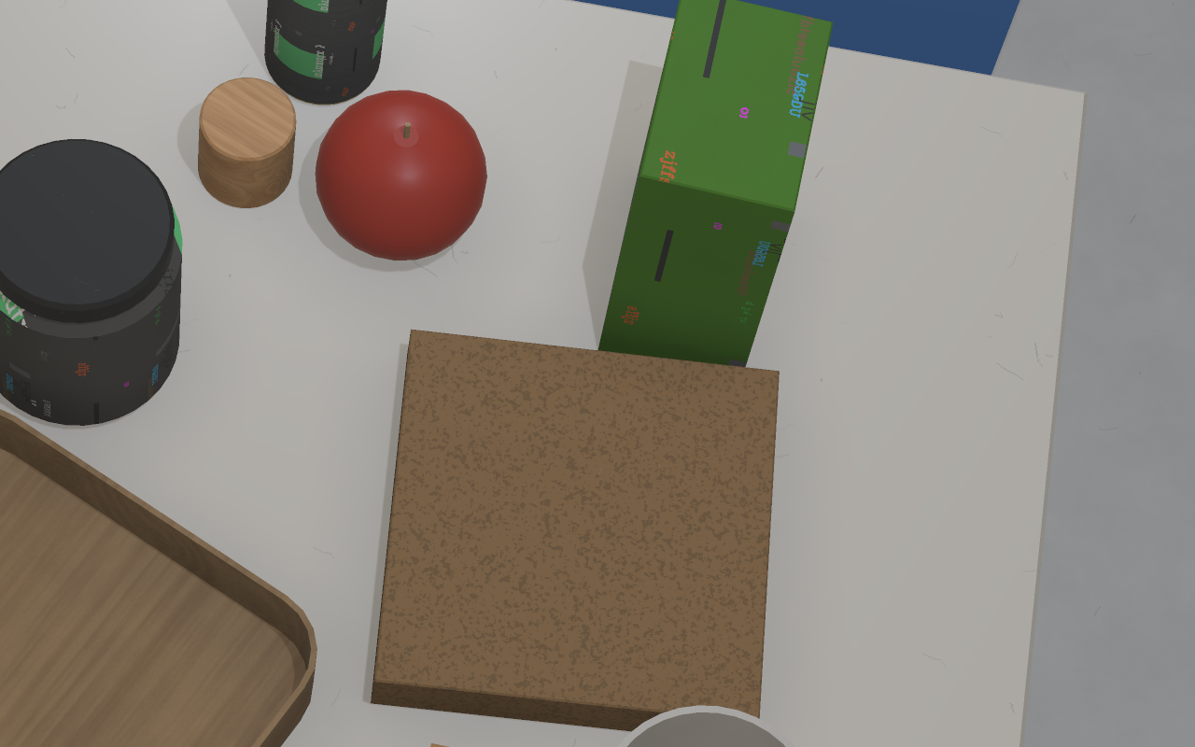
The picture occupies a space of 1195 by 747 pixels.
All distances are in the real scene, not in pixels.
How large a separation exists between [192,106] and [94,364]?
18.0 centimetres

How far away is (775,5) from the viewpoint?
2.305 meters

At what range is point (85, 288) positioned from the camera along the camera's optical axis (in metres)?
1.634

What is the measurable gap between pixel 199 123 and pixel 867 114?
0.313 meters

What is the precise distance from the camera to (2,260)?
5.367 feet

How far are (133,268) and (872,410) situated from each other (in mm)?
346

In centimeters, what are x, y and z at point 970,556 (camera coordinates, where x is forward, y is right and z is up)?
(174.6, 16.4, -8.1)

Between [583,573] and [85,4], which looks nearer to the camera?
[583,573]

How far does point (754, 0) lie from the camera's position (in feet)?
7.556

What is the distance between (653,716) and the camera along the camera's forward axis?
5.494 ft

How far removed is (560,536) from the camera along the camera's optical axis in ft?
5.577

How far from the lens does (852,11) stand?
2.299m

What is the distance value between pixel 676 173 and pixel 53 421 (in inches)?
11.83

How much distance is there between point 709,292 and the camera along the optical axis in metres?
1.703

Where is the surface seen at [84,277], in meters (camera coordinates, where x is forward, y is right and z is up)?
(1.637, -0.211, 0.039)
